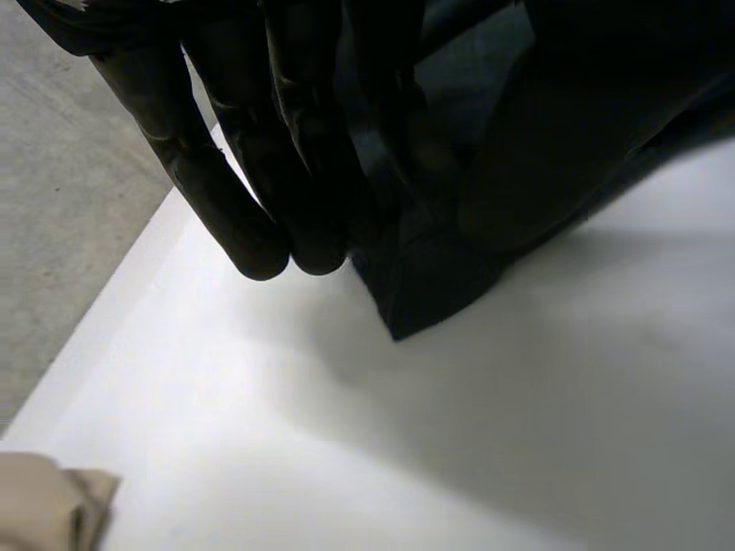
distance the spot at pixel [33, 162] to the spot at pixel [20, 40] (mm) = 113
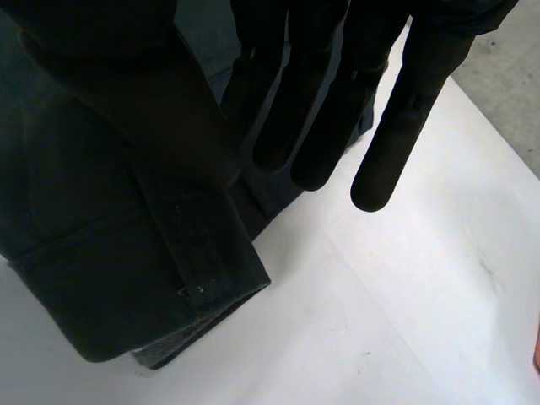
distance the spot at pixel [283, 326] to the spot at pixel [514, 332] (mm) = 245
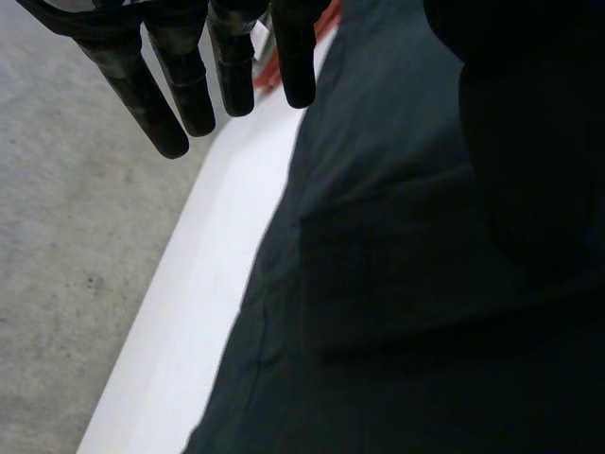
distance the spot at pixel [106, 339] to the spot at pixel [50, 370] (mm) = 72
